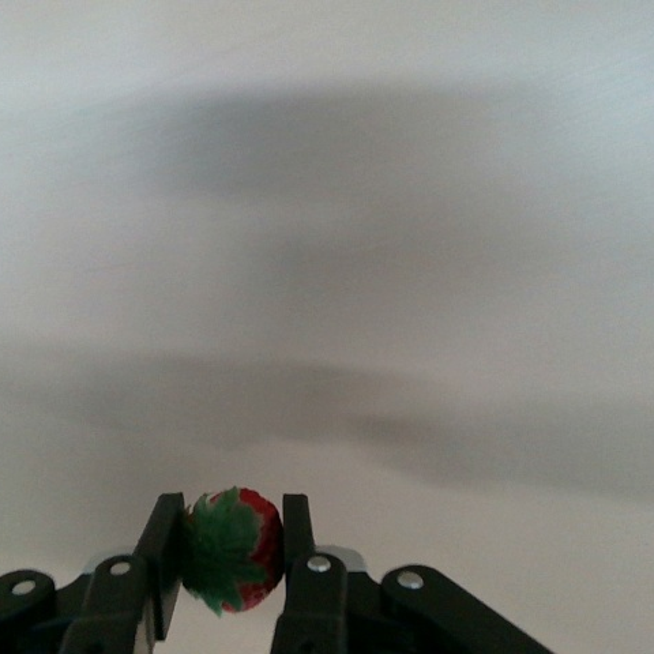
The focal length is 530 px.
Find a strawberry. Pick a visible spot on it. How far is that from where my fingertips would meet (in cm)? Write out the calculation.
Where the fingertips would meet: pixel (233, 521), depth ≈ 16.4 cm
Strawberry: pixel (233, 547), depth ≈ 13.6 cm
Ahead = object depth - fingertip depth = 13.6 - 16.4 = -2.8 cm
Right of the fingertips ≈ 0.2 cm
Down from the fingertips ≈ -0.3 cm
Distance = √(ahead² + right² + down²) = √((-2.8)² + 0.2² + (-0.3)²) = 2.8 cm
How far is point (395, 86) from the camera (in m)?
0.17
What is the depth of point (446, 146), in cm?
17.2
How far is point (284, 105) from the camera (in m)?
0.18
